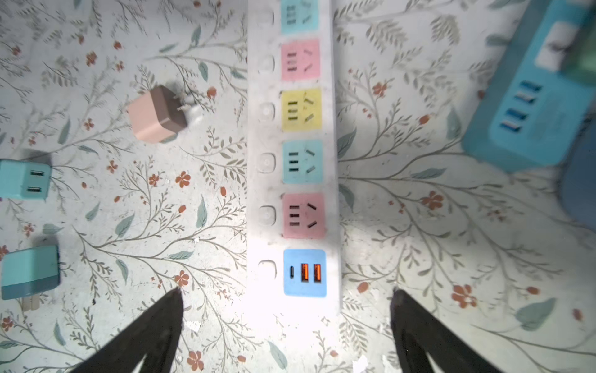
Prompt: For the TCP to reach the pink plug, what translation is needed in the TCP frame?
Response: Looks like 12.6 centimetres left, 5.0 centimetres up and 15.2 centimetres forward.

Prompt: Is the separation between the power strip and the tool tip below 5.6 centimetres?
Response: no

